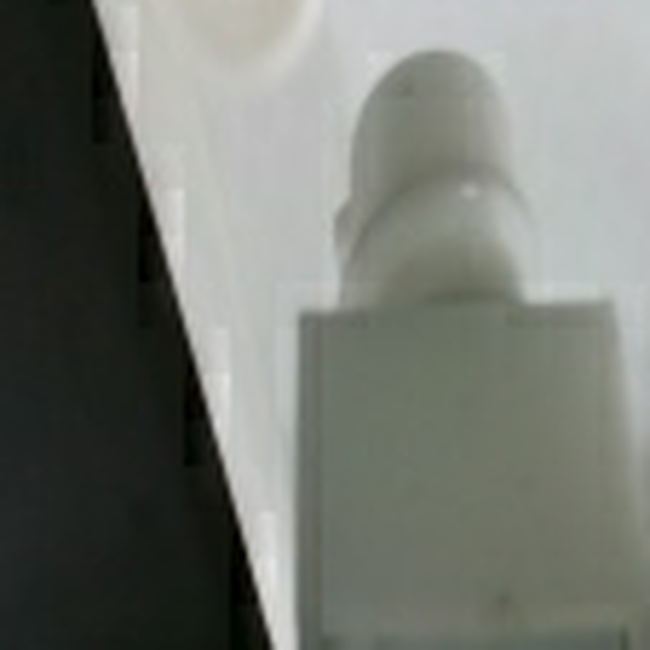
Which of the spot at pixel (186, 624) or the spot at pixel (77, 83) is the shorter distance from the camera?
The spot at pixel (77, 83)

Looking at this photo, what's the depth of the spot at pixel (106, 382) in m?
0.226 m

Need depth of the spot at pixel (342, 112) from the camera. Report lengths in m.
0.203 m

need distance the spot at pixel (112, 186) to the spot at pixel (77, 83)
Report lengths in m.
0.015 m

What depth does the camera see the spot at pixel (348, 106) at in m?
0.203 m

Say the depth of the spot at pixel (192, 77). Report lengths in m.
0.195 m

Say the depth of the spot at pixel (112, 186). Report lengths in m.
0.209 m

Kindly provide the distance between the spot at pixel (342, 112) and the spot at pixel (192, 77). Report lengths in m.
0.032 m

